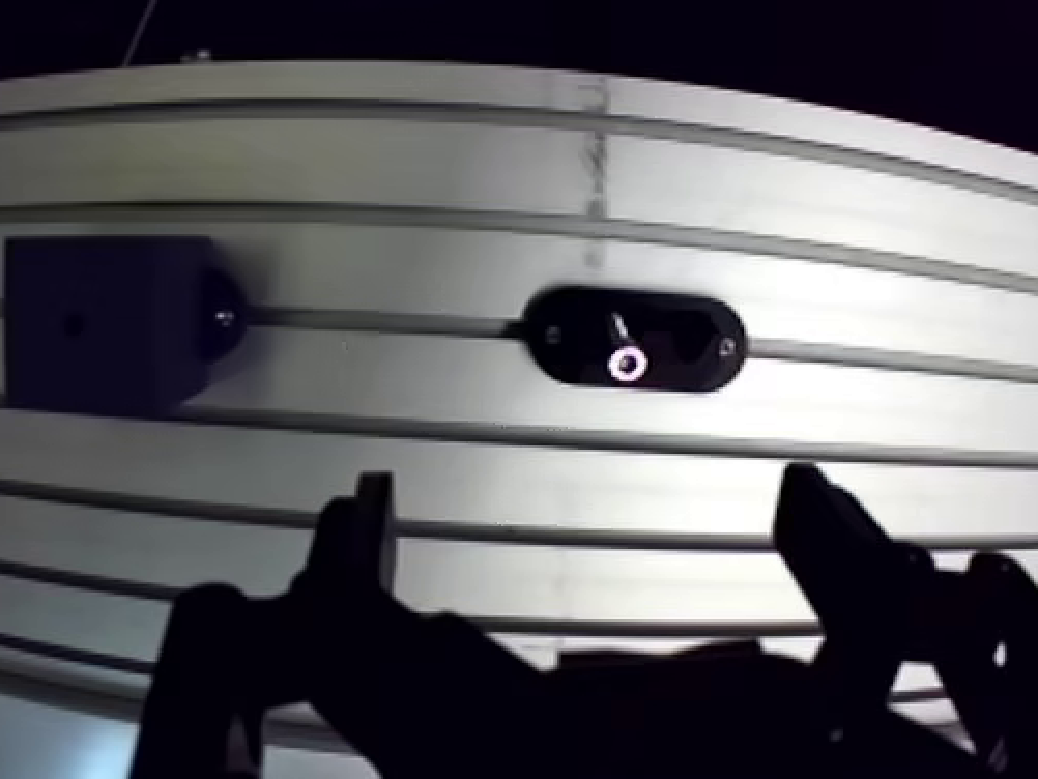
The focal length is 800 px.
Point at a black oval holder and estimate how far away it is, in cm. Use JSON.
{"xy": [699, 338], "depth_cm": 33.7}
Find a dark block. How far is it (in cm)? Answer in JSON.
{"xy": [104, 313], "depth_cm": 30.2}
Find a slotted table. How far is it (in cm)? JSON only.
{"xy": [402, 446], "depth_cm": 38.0}
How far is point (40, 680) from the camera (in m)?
0.415
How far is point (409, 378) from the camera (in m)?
0.374
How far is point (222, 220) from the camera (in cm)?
36.5
